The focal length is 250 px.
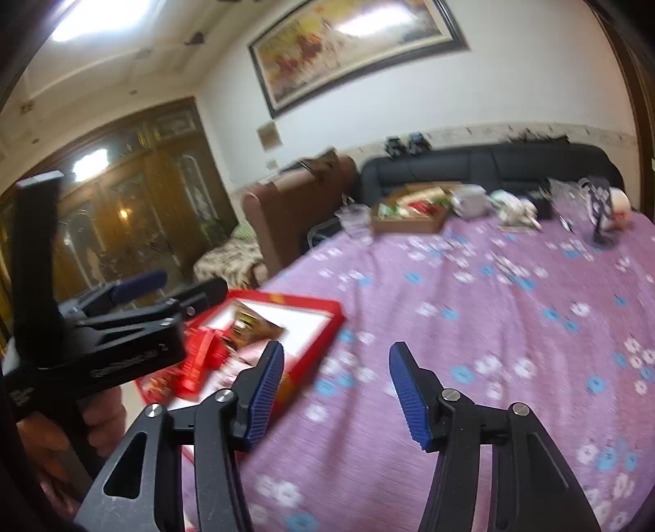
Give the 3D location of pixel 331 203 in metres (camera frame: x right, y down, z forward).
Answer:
(-0.021, -0.544, 1.700)

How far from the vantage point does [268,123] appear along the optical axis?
7.108 feet

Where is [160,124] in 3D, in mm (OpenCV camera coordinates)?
(-2221, -2004, 2167)

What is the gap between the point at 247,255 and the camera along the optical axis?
2.064m

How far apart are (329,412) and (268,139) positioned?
271.9 centimetres

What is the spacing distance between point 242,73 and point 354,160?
5.643ft

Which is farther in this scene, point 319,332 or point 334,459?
point 319,332

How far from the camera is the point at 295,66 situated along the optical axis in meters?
1.617

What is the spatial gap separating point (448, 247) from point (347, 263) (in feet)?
0.641

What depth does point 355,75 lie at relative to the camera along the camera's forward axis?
1.443 metres

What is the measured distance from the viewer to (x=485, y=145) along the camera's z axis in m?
1.186

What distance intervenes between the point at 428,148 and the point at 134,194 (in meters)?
3.050

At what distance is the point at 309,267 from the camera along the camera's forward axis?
1.698ft

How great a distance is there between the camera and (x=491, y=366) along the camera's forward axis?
0.202 metres

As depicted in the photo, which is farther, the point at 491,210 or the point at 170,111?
the point at 170,111

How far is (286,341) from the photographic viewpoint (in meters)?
0.326

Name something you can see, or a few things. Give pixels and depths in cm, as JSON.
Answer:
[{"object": "tablecloth", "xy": [512, 327], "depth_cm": 22.9}]

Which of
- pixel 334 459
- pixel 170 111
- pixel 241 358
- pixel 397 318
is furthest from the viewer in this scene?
pixel 170 111
